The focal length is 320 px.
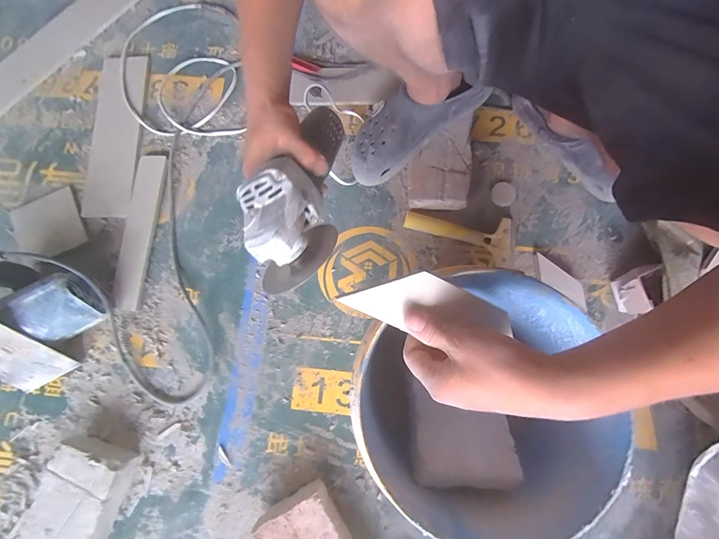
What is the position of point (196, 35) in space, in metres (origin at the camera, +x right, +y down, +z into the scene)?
(-0.337, -0.485, 0.663)

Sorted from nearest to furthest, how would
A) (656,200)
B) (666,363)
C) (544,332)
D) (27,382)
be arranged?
1. (666,363)
2. (656,200)
3. (544,332)
4. (27,382)

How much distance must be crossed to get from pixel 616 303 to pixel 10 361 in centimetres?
93.9

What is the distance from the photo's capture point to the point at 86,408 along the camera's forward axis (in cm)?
52.5

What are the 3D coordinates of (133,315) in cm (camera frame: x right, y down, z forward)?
(-38.6, 7.9, 54.9)

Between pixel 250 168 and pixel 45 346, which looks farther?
pixel 45 346

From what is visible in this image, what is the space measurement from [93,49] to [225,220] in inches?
19.33

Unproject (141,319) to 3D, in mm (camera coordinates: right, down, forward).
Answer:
(-373, 86, 549)

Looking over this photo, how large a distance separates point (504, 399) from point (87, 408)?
2.092ft

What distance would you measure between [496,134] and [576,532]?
1.878 ft

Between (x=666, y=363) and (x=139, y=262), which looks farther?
(x=139, y=262)

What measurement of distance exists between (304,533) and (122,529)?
11.58 inches

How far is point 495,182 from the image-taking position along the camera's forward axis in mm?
575

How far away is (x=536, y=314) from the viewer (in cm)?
36.2

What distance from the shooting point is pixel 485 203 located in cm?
57.4

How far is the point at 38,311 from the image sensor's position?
461 mm

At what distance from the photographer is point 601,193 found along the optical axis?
54.3cm

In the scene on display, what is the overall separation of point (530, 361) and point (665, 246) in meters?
0.424

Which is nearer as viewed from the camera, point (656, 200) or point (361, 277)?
point (656, 200)

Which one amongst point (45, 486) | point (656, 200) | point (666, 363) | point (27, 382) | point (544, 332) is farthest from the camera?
point (27, 382)

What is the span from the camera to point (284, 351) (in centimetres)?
53.8

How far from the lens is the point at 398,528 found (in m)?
0.474

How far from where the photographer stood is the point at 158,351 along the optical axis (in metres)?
0.535
